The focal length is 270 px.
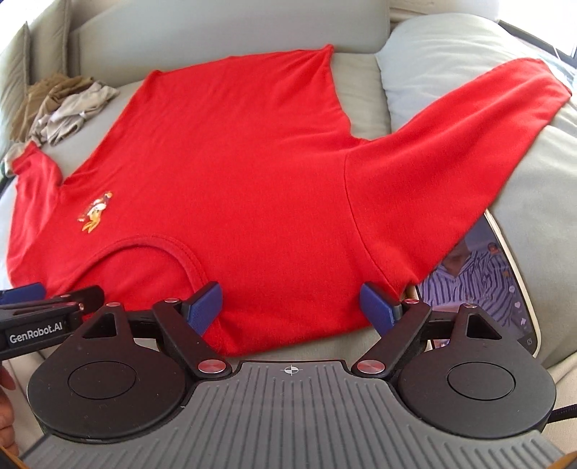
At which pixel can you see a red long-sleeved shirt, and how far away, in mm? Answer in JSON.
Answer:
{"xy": [234, 162], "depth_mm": 248}

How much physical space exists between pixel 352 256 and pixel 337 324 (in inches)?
1.74

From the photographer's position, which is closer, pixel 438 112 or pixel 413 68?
pixel 438 112

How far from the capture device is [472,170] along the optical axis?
181mm

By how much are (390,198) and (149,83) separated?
0.515m

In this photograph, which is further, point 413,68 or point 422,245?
point 413,68

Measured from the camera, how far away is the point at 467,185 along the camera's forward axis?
17.9 cm

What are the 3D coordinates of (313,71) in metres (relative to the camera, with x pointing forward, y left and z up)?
(0.364, -0.027, 0.241)

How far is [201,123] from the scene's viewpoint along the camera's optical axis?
314 millimetres

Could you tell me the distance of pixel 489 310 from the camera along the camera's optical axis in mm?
134

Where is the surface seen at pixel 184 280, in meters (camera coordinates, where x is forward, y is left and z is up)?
(0.166, 0.074, -0.035)

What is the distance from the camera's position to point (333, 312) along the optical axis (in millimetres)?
151

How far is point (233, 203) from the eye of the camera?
207 millimetres

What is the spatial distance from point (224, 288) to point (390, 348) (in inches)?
4.68

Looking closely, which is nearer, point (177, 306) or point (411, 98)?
point (177, 306)

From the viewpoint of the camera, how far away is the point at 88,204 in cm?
23.1

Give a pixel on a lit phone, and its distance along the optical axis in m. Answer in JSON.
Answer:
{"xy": [483, 289], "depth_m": 0.142}

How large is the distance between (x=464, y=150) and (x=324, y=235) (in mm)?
142

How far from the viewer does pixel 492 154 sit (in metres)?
0.176
